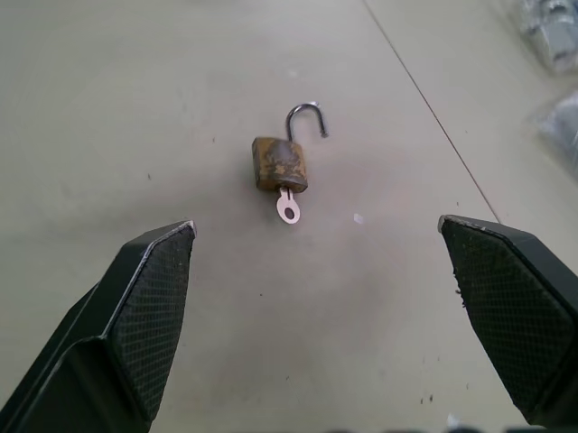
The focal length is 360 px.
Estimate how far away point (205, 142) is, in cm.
16.5
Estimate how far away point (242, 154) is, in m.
0.17
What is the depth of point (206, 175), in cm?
15.6
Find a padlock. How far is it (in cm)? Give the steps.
Position in the image: (277, 158)
Edges: (252, 145), (305, 163)
Apparent span = sqrt((305 - 252)^2 + (163 - 145)^2) = 56 px
Actual span: about 2.5 cm
Depth = focal length * actual span / apparent span = 360 * 2.5 / 56 = 16.1 cm
